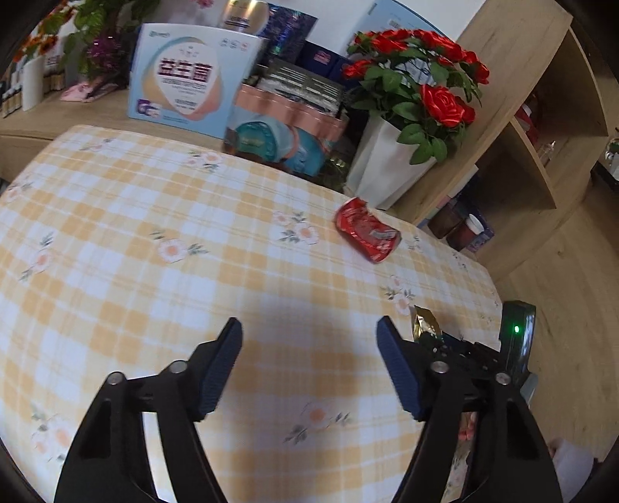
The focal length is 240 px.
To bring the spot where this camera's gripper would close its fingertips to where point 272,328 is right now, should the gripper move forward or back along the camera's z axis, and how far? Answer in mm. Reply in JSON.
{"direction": "forward", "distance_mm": 94}

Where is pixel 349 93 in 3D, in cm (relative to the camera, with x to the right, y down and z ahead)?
(8.6, -33.9, 40.3)

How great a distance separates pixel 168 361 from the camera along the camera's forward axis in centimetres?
16.0

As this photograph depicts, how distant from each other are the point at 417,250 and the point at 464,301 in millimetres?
164

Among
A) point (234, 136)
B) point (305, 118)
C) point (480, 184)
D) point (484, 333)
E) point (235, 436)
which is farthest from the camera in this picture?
point (480, 184)

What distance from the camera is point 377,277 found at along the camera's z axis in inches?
13.43

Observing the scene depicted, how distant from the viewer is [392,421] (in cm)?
20.8

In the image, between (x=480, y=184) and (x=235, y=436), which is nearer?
(x=235, y=436)

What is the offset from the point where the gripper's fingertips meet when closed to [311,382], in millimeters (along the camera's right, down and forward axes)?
(4, 85, 76)

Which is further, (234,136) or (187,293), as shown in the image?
(234,136)

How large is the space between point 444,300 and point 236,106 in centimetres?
51.3

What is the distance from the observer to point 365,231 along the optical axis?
331 mm

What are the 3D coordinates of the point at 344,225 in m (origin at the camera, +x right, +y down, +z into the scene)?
(0.051, -0.044, 0.331)

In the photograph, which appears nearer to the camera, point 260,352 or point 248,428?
point 248,428

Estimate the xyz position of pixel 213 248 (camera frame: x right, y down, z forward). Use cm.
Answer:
(-10.4, -1.0, 24.9)

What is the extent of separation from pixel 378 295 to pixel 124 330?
0.305 metres

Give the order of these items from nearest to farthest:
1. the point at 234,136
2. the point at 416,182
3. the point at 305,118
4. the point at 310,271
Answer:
the point at 310,271 → the point at 305,118 → the point at 234,136 → the point at 416,182

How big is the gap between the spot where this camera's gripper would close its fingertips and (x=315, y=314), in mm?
129

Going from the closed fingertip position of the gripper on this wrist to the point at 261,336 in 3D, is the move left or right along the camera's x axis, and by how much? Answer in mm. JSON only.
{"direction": "left", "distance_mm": 44}

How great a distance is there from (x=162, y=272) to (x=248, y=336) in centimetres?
10.6

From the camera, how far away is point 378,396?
22.3 cm

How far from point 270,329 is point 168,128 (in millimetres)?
469

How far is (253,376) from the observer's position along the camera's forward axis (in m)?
0.187

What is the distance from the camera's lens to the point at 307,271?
289mm

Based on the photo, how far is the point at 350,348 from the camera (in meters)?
0.247

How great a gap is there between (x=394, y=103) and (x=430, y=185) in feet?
0.703

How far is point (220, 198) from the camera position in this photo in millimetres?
298
